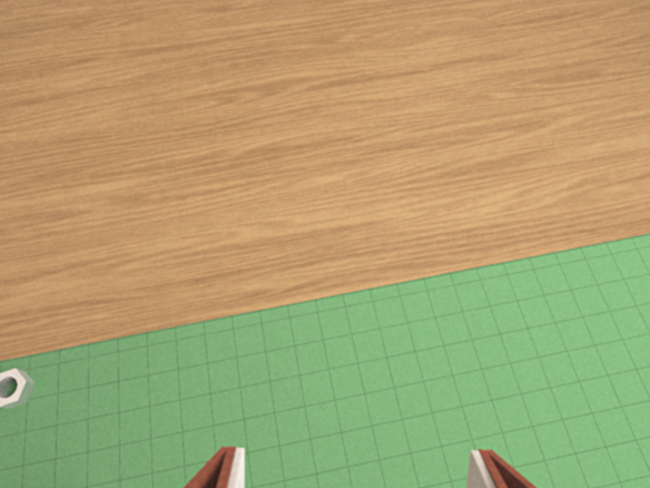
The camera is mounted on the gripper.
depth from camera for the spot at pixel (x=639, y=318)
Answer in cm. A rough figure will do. 31 cm
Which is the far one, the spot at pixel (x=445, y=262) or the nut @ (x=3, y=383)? The spot at pixel (x=445, y=262)
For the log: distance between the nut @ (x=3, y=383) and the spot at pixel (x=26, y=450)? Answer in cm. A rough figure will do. 4 cm
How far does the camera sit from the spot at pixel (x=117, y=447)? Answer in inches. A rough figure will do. 11 in
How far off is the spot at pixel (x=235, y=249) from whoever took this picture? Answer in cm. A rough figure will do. 135 cm
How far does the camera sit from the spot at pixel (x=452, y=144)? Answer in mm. 1471 mm
